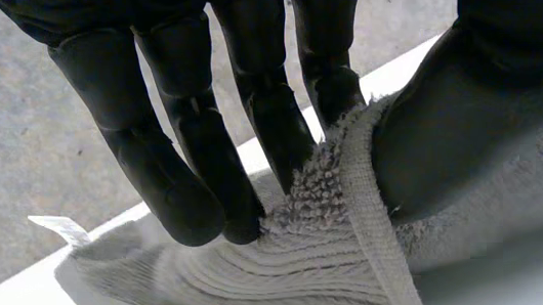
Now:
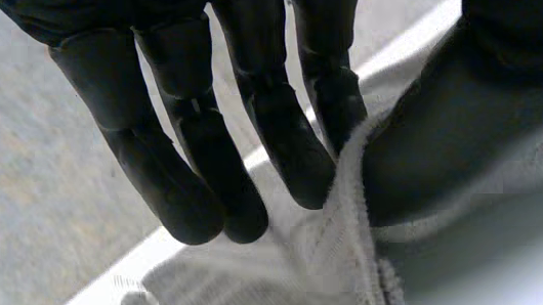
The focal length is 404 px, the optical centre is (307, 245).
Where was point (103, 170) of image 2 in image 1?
[71, 147]
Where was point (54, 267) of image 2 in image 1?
[4, 238]
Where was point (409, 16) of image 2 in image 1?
[399, 45]
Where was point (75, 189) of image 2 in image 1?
[38, 163]
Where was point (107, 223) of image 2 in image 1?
[66, 201]
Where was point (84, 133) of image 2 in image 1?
[56, 108]
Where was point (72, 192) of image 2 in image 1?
[34, 165]
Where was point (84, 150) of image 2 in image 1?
[53, 125]
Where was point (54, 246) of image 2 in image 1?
[7, 216]
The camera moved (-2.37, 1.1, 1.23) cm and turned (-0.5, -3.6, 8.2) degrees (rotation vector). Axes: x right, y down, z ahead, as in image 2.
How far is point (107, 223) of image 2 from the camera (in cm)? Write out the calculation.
Match in image 1: (66, 201)
Lens distortion: small
Without the rotation = (66, 201) rotated by (0.5, 3.6, -8.2) degrees = (95, 231)
Disparity in x = 95 - 107 = -12 px
Pixels from centre = 95 - 307 = -212 px
Depth = (focal length × move right - pixels from centre × move ahead) / disparity = (404 × (-2.37) - (-212) × 1.23) / (-12) = (-957.48 - (-260.76)) / (-12) = -696.72 / (-12) = 58.1 cm
